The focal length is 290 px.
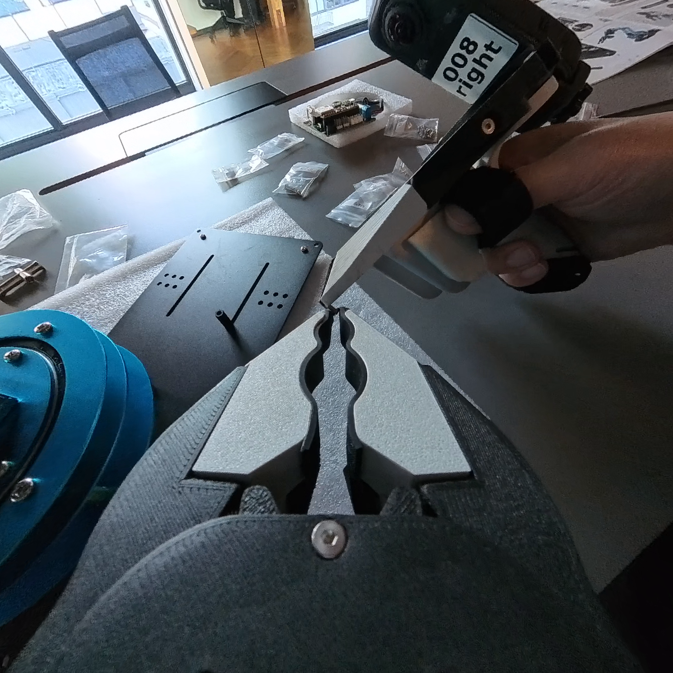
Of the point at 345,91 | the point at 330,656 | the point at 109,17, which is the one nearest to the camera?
the point at 330,656

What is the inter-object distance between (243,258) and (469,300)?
0.182m

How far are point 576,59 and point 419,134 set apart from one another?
0.202m

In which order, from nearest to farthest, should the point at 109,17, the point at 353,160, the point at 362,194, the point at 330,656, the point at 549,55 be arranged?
1. the point at 330,656
2. the point at 549,55
3. the point at 362,194
4. the point at 353,160
5. the point at 109,17

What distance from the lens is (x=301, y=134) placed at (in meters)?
0.377

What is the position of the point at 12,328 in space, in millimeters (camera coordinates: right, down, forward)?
(-147, -4, 131)

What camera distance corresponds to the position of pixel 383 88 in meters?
0.419

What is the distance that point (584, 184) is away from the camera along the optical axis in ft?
0.426

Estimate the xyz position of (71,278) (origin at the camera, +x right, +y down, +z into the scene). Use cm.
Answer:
(-24.4, -5.4, 26.7)

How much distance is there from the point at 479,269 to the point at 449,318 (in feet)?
0.198

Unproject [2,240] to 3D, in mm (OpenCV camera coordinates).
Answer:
(-357, -104, 311)

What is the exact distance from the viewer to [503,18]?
141 millimetres

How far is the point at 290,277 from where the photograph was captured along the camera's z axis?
0.738 ft

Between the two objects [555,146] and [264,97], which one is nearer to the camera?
[555,146]

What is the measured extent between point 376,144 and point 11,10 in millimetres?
3431

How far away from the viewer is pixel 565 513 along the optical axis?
0.441 feet

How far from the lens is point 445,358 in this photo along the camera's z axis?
184 mm

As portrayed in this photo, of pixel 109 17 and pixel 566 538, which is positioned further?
pixel 109 17

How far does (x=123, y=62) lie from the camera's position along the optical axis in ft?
5.394

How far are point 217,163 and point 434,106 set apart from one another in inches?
11.22

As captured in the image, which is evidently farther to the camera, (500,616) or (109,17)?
(109,17)

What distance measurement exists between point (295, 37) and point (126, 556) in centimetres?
342.9

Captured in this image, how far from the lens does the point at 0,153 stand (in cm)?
233.5
